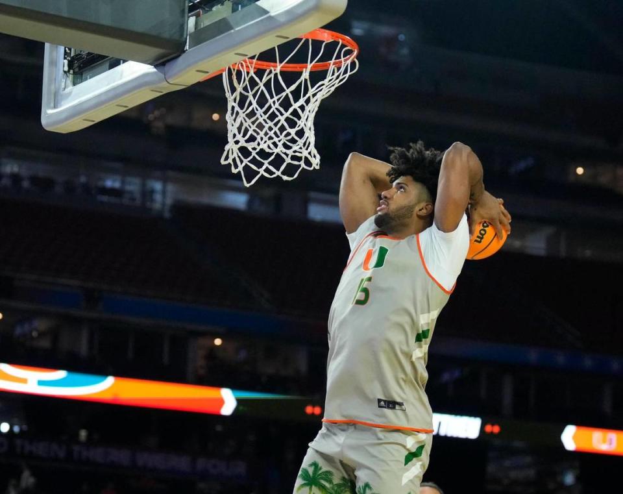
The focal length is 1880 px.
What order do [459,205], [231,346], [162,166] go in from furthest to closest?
1. [162,166]
2. [231,346]
3. [459,205]

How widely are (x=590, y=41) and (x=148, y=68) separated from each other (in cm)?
2143

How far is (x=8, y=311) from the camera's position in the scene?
19.7 meters

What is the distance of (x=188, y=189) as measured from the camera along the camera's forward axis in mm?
27797

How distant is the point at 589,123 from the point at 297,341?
10548mm

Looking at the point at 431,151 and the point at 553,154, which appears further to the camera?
the point at 553,154

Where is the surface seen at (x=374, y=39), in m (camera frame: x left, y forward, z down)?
(-0.94, 28.23, -3.10)

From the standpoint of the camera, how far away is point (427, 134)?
28516 mm

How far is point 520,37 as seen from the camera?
2769cm

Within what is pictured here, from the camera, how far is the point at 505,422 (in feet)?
66.1

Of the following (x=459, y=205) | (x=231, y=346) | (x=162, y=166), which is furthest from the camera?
(x=162, y=166)

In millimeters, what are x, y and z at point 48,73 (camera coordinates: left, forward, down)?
(1022, 7328, -674)

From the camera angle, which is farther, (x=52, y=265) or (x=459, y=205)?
(x=52, y=265)

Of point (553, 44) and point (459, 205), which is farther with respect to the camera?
point (553, 44)

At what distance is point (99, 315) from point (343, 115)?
30.0 feet

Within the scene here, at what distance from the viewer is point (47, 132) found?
27.0 metres

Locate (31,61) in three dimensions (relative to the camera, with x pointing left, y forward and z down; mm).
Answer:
(4014, 26984, -2660)

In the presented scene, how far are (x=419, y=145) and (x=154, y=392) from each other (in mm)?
12582

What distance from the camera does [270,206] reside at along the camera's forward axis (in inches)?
1098

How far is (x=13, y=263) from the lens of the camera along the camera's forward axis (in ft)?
69.4

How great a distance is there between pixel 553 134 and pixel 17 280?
11.9 meters

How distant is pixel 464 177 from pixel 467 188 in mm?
42

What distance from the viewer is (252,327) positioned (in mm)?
20859
